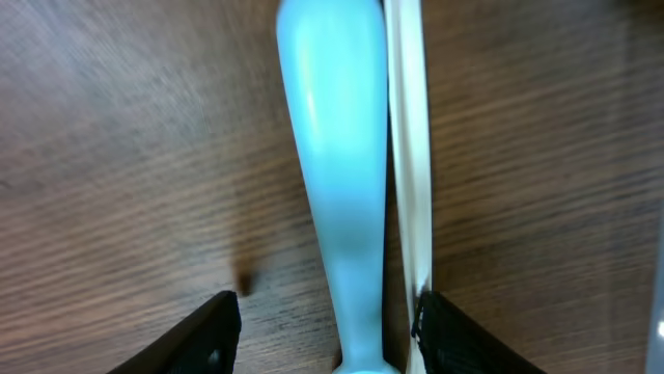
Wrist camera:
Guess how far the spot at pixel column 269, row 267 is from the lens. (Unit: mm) 99 millimeters.
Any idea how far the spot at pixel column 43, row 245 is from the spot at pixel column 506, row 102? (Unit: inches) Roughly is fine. 5 inches.
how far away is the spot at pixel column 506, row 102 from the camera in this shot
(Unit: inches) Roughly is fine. 3 inches.
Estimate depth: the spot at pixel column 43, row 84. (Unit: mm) 77 millimeters.
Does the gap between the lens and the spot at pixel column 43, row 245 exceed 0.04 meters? Yes.
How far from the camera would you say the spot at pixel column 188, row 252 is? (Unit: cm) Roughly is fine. 10 centimeters.
